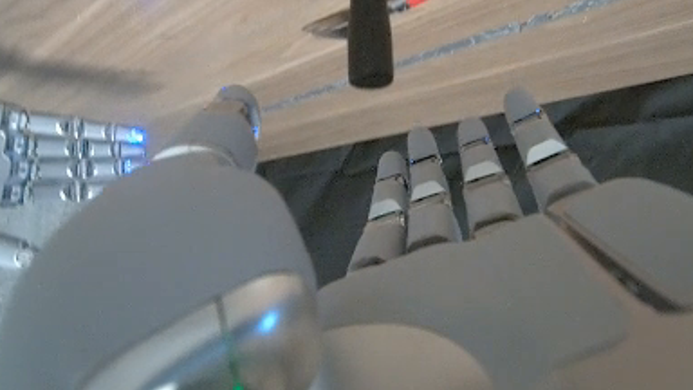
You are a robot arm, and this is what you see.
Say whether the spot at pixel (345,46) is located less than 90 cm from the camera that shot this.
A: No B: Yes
B
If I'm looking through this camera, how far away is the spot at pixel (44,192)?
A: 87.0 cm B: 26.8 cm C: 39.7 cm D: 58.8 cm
C
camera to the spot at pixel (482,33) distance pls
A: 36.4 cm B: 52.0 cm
A
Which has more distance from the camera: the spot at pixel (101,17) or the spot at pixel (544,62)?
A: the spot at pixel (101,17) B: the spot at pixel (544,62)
B
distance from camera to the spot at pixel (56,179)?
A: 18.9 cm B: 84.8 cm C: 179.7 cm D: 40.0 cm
D
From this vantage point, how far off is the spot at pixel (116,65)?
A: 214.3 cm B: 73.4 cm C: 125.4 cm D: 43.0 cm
D
